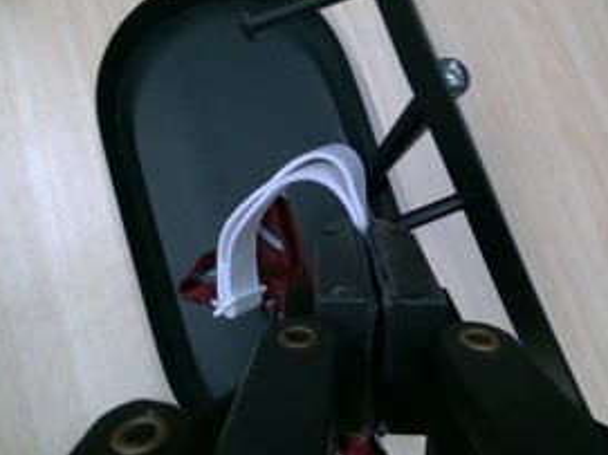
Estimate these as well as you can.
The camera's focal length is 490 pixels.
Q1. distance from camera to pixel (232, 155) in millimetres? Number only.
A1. 314

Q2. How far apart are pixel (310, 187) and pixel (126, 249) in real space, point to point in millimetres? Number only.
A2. 123

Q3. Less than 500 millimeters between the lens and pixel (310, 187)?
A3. Yep

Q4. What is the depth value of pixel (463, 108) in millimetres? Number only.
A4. 329

